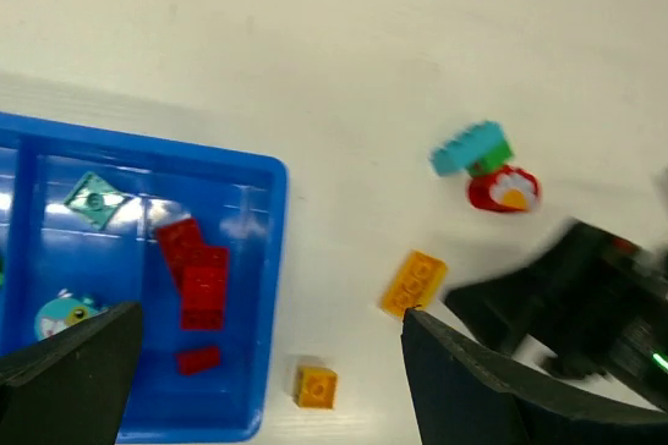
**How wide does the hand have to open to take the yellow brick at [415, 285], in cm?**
3.8 cm

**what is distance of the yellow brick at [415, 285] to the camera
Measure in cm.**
44.1 cm

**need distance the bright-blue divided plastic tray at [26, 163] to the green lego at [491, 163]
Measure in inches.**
15.3 in

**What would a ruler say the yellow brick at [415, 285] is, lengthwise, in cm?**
6.4 cm

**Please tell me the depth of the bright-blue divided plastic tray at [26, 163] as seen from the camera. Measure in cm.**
32.3 cm

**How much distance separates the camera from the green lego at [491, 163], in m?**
0.448 m

